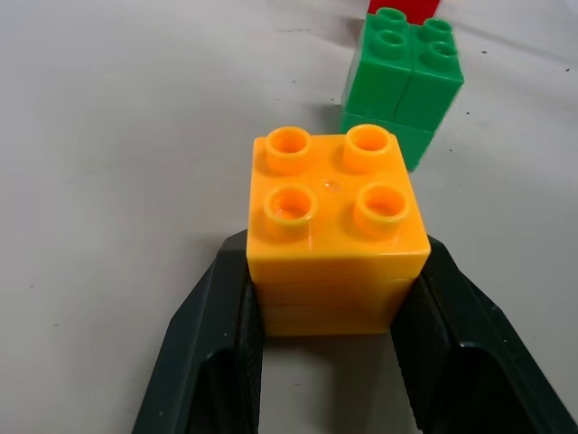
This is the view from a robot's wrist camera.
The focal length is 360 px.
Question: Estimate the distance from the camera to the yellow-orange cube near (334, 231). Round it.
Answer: 7 cm.

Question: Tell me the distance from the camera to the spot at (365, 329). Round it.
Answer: 9 cm.

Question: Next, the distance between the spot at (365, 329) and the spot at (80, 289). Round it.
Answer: 8 cm.

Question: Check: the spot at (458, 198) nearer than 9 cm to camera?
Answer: No.

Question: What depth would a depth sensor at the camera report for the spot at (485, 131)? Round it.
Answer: 15 cm.

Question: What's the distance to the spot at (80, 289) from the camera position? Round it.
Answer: 9 cm.

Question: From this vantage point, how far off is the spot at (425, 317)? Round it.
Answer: 7 cm.

